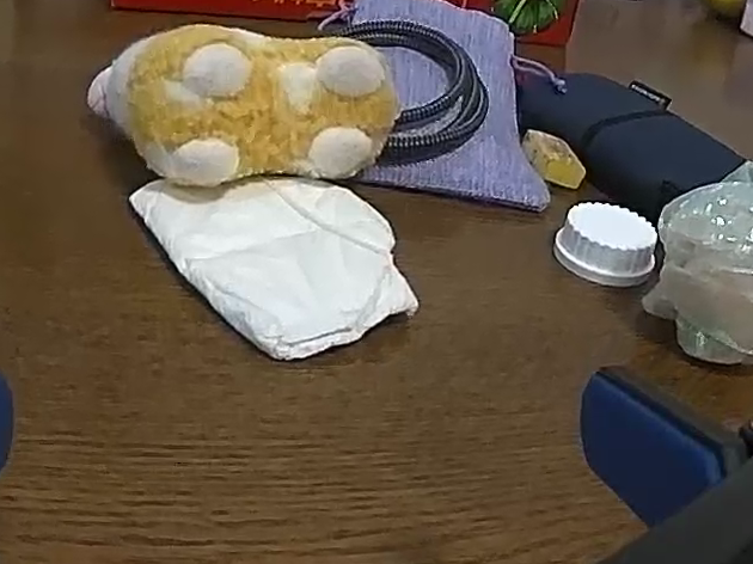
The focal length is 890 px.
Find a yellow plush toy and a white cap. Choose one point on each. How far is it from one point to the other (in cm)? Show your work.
Yellow plush toy: at (213, 105), depth: about 31.4 cm
White cap: at (604, 245), depth: about 32.5 cm
Gap in the image plane: about 15.5 cm
Depth gap = 32.5 - 31.4 = 1.1 cm
Straight-line distance = sqrt(gap in the image plane^2 + depth gap^2) = sqrt(15.5^2 + 1.1^2) = 15.5 cm
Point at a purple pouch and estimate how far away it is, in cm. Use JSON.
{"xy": [491, 170], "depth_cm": 37.9}
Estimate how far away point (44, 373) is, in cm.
24.7
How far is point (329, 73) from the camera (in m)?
0.325
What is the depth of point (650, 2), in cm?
81.8
